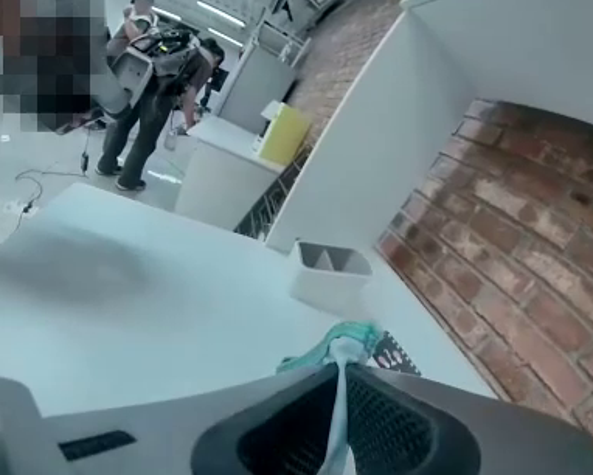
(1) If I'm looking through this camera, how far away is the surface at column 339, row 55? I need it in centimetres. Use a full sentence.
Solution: The camera sees the surface at column 339, row 55 at a depth of 147.6 cm.
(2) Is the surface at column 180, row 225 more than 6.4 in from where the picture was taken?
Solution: yep
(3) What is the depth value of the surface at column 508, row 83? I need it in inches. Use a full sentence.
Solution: Relative to the camera, the surface at column 508, row 83 sits at a depth of 10.4 in.
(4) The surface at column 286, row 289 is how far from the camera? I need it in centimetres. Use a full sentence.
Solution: Measured from the camera, the surface at column 286, row 289 is 36.9 cm away.
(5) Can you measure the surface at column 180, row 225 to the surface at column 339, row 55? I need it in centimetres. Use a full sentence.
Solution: The surface at column 180, row 225 and the surface at column 339, row 55 sit about 177.5 cm from each other.
